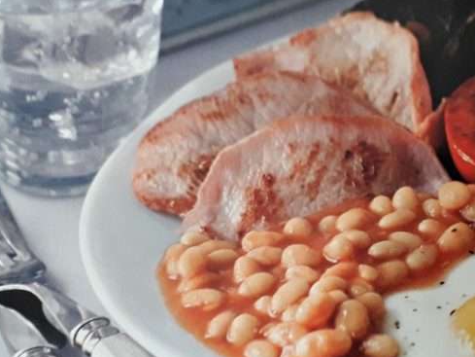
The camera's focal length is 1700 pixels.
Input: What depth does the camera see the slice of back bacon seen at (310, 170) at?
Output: ~0.503m.
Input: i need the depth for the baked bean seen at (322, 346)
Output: ~0.440m.
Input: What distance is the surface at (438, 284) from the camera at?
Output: ~0.462m.
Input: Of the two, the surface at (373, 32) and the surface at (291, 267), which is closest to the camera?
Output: The surface at (291, 267).
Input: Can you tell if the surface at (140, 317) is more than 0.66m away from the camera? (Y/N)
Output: N.
